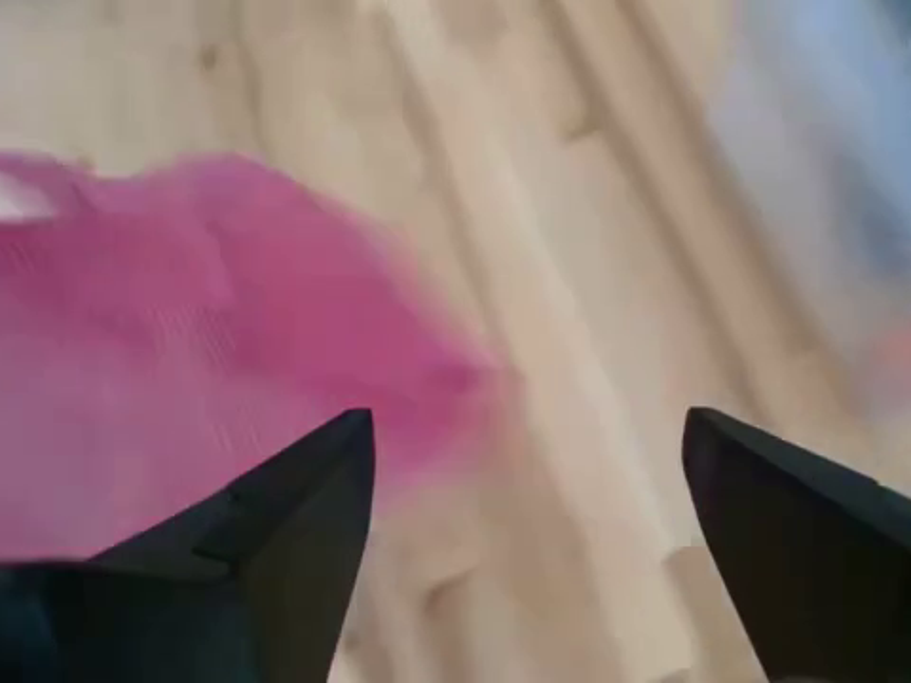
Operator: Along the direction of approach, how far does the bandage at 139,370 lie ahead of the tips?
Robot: 23.6 centimetres
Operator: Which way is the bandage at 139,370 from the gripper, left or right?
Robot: left
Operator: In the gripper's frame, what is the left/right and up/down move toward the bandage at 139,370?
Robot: 21.1 centimetres left / 9.0 centimetres down
